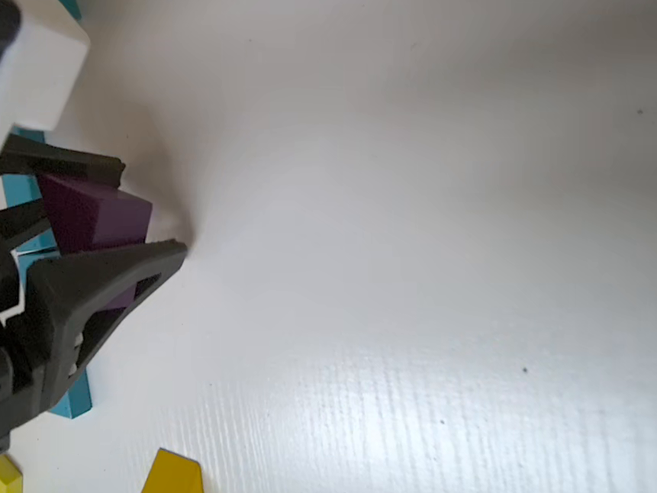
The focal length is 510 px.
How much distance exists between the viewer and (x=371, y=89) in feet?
0.56

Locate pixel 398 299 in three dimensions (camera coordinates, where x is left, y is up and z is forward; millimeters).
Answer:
(-21, -16, 181)

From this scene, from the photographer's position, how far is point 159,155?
21.4 cm

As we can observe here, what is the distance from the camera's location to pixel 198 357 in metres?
0.23

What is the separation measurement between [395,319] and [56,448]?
9.48 inches

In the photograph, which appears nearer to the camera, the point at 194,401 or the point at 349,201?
the point at 349,201

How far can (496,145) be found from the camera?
0.16m

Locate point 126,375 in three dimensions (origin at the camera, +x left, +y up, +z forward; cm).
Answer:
(10.5, -6.3, 25.1)

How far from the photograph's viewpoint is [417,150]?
169mm

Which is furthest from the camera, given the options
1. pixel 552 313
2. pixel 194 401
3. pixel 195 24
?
pixel 194 401

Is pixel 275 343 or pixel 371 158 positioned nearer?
pixel 371 158

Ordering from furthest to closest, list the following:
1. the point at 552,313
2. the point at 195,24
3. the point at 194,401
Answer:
the point at 194,401 > the point at 195,24 > the point at 552,313

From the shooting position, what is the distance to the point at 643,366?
157 millimetres

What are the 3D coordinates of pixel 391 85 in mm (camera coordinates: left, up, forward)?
(-17, 47, 169)

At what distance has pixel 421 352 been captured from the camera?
0.593 ft

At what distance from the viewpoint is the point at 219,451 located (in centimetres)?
23.0

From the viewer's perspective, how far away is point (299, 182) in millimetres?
188

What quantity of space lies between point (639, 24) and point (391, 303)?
0.09 meters

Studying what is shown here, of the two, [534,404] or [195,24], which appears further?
[195,24]

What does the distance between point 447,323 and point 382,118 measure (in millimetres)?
64

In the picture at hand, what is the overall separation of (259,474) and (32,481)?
20.4 centimetres

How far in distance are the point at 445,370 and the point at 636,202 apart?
0.222 ft
